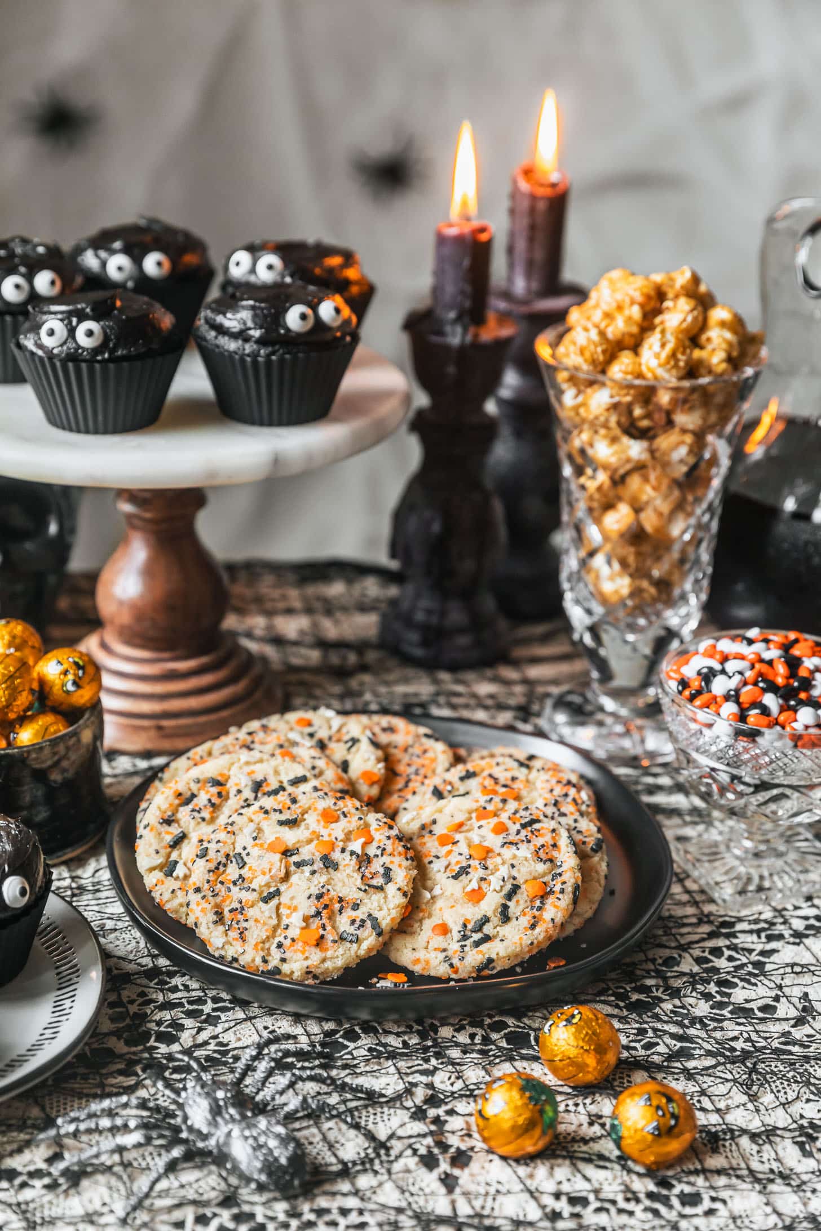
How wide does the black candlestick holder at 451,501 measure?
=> Something like 55 mm.
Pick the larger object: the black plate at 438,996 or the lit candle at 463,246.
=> The black plate is the bigger object.
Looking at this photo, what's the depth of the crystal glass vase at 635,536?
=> It's 972 mm away.
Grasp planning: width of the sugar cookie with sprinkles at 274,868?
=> 117 mm, roughly.
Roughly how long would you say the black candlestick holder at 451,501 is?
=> It's 187 mm long.
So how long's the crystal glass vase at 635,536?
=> 191 mm or so.
